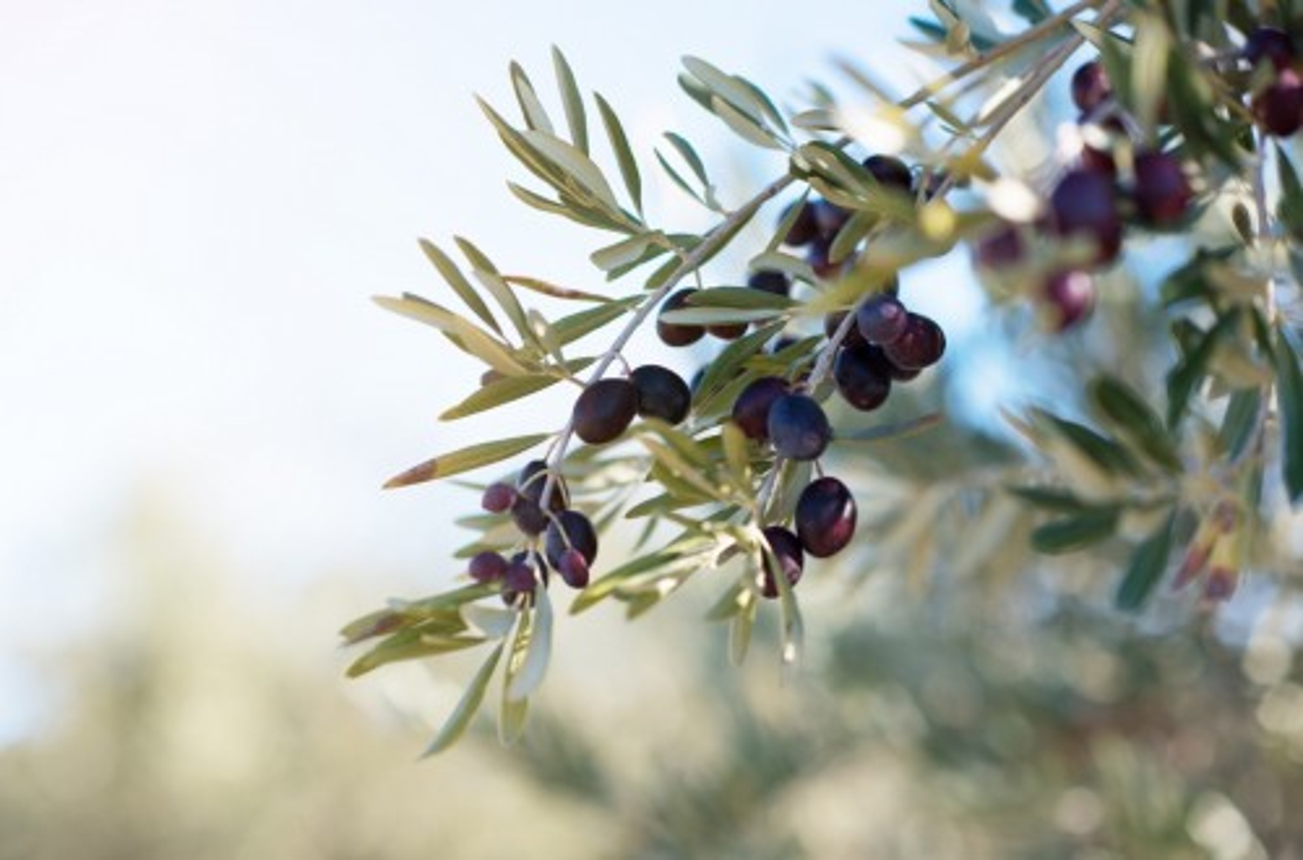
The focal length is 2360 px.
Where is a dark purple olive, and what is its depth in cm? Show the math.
Pixel: (1088, 212)
Edge pixels: (1067, 173), (1111, 259)
Size in the image = √((1111 - 1067)² + (259 - 173)²) = 97 px
Real size ≈ 1.9 cm
Depth = focal length × real size / size in the image = 2360 × 1.9 / 97 = 46.2 cm
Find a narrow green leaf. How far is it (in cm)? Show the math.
Pixel: (467, 459)
Edge pixels: (386, 483), (551, 433)
Size in the image = √((551 - 386)² + (483 - 433)²) = 172 px
Real size ≈ 5.0 cm
Depth = focal length × real size / size in the image = 2360 × 5.0 / 172 = 68.6 cm
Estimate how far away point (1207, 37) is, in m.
0.61
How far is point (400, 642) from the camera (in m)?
0.67
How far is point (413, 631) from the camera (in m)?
0.67
